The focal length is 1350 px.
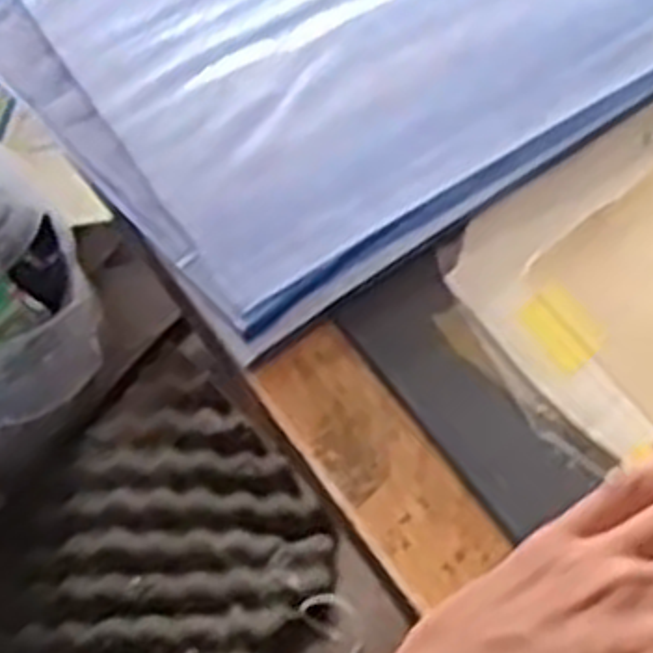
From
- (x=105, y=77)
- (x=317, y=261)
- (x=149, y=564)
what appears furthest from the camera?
(x=149, y=564)

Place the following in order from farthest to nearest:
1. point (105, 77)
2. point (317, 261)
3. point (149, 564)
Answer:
point (149, 564)
point (105, 77)
point (317, 261)

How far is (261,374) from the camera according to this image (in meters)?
0.460

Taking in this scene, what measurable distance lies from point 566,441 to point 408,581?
0.066 meters

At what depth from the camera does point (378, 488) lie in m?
0.436

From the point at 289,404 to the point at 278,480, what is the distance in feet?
2.939

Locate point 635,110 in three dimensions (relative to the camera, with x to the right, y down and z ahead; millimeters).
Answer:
(115, -80, 491)

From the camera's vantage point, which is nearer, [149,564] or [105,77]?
[105,77]

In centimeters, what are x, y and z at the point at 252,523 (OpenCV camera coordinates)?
(-6.8, 18.4, 132.6)

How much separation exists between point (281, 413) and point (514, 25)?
0.567 ft

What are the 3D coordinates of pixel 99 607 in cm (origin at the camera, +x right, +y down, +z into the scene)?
(-20.3, 25.2, 130.0)

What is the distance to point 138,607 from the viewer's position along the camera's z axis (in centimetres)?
129.5

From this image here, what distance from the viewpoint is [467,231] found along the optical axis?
0.474 meters

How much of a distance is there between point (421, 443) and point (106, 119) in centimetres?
17.0

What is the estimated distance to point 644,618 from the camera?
0.360 metres

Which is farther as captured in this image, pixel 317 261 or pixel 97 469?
pixel 97 469

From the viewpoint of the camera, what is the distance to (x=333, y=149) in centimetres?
48.2

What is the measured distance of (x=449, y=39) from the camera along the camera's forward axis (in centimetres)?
50.3

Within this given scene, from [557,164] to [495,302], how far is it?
6.0 centimetres

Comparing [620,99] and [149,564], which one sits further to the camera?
[149,564]

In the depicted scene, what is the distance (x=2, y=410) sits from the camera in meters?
1.225

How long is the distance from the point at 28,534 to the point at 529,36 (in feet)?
3.141

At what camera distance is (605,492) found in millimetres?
405
